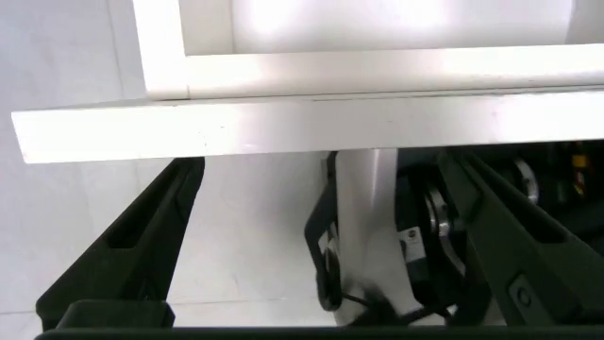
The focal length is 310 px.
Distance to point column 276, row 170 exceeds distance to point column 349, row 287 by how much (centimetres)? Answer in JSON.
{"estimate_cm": 15.2}
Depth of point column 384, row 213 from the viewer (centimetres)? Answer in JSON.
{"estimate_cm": 45.1}
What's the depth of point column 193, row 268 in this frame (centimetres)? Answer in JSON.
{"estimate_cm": 75.3}
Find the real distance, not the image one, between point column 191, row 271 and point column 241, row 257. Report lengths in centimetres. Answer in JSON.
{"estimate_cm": 13.0}
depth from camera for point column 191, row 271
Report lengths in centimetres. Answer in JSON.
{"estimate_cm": 75.5}
